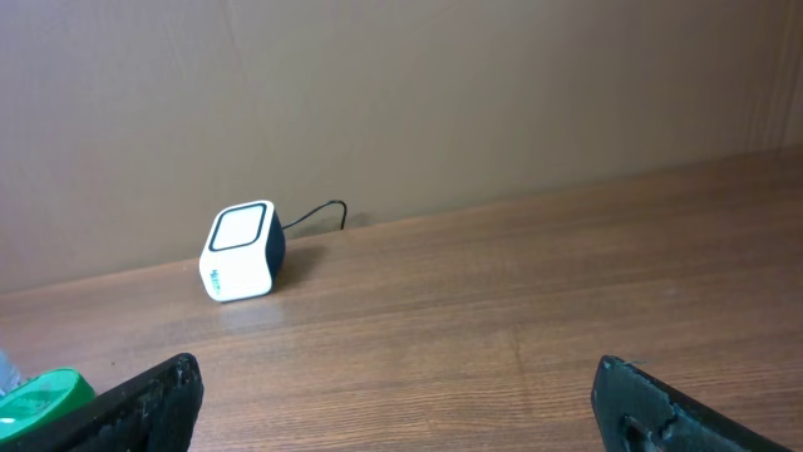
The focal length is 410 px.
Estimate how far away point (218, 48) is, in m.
0.56
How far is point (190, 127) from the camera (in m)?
0.61
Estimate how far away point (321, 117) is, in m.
0.60
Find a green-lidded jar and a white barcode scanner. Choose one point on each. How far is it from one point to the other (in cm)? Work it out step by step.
Green-lidded jar: at (57, 393), depth ≈ 29.0 cm
White barcode scanner: at (244, 250), depth ≈ 50.6 cm
Difference across the image ≈ 10.5 cm
Depth difference = 50.6 − 29.0 = 21.6 cm
Straight-line distance = √(difference across the image² + depth difference²) = √(10.5² + 21.6²) = 24.0 cm
